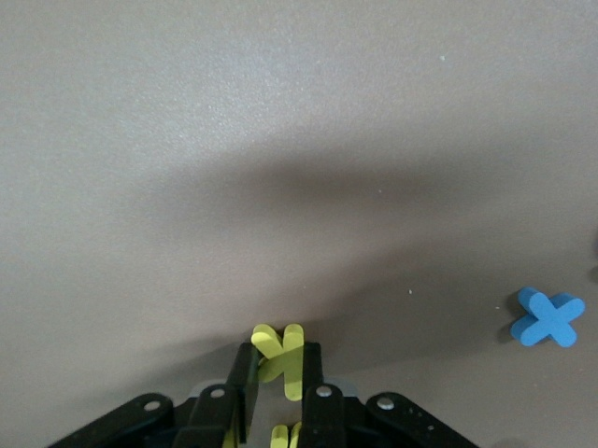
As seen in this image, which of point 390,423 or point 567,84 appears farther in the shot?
point 567,84

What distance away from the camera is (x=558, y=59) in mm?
136

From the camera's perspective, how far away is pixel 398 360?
0.537ft

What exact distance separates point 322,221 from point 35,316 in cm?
13.2

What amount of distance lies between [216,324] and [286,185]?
0.068 metres

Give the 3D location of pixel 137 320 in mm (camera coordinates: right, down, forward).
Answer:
(-72, 41, 158)

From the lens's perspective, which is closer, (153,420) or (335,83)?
(153,420)

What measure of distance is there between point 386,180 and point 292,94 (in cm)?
5.0

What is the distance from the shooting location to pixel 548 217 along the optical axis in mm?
150

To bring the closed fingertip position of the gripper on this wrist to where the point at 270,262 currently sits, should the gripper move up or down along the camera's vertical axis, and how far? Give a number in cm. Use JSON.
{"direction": "up", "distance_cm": 4.8}

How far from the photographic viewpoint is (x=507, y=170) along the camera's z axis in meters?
0.146

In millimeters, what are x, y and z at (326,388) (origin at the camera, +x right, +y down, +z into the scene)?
(8, 53, 119)

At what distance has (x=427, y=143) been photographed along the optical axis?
0.469 feet

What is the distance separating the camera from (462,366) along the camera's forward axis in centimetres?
16.5

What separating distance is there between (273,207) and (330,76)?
0.182 ft

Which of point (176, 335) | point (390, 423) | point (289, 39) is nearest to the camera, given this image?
point (390, 423)

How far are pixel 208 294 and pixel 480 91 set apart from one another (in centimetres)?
13.7

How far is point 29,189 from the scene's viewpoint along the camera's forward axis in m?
0.145

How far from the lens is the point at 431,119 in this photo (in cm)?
14.1

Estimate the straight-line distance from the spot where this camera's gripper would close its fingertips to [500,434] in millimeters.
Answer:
113

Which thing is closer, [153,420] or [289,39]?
[153,420]

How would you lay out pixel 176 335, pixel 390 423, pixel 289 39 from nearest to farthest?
pixel 390 423 → pixel 289 39 → pixel 176 335

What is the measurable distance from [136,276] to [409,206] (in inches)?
4.66

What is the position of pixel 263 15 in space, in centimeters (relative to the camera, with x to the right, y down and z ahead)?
(-1.4, -7.8, 13.2)

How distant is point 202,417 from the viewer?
0.331ft

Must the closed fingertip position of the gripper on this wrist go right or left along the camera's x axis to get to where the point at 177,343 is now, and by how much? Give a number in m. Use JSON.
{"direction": "left", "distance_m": 0.045}

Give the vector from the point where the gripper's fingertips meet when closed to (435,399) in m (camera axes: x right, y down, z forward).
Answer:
(0.073, 0.018, 0.004)
